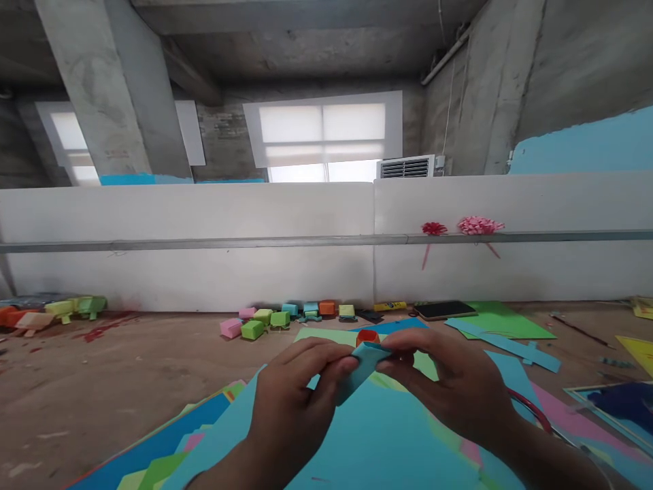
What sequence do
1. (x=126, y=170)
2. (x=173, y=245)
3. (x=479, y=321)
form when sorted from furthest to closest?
(x=126, y=170) → (x=173, y=245) → (x=479, y=321)

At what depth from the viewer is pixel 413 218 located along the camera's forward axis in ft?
2.038

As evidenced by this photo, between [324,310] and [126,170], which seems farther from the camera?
[126,170]

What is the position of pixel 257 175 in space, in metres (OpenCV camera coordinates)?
(-1.121, -1.516, 3.539)

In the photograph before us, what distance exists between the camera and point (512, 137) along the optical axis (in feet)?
5.405

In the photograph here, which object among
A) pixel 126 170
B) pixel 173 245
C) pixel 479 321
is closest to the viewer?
pixel 479 321

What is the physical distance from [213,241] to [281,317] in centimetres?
34.3

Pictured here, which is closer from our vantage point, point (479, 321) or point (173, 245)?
point (479, 321)

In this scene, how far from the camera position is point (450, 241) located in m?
0.595

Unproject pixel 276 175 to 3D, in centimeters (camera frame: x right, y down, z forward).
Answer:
(-77.1, -142.4, 334.4)

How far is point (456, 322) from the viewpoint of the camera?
22.22 inches

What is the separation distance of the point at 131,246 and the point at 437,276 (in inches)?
36.07

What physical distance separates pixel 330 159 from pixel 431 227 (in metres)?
3.485

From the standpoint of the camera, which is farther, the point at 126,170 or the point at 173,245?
the point at 126,170

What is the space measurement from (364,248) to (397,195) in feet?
0.737

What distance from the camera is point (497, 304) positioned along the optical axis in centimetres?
66.4

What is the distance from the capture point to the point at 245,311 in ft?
1.988

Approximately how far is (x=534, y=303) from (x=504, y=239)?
324mm

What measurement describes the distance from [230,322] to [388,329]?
0.402 meters

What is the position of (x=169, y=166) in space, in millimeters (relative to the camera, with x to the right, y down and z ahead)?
(-1396, -931, 1944)

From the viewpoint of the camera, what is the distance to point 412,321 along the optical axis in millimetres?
582

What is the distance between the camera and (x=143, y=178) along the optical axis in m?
1.822

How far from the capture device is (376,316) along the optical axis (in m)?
0.595
